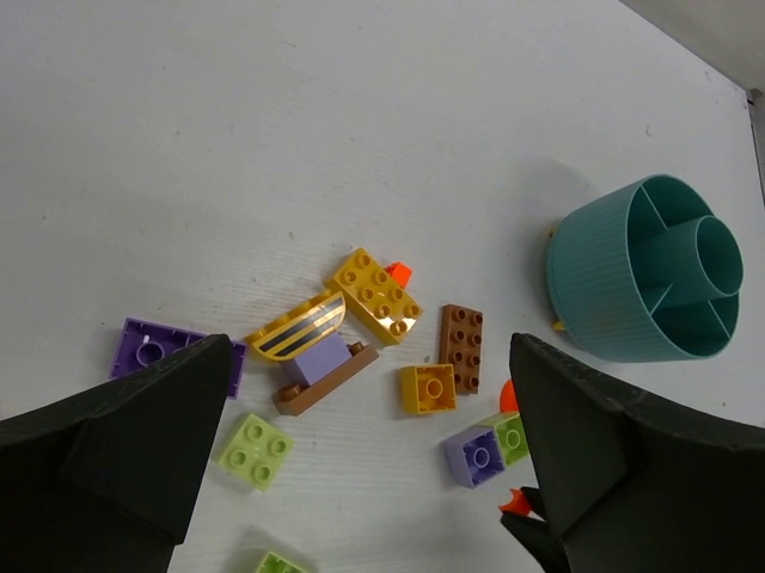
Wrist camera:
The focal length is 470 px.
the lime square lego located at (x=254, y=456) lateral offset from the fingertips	left by 3 in
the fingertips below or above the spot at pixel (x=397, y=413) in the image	above
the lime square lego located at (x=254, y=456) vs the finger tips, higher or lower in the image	lower
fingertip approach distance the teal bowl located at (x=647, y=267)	6 in
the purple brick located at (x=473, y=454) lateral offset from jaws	right by 3 in
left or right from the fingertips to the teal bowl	right
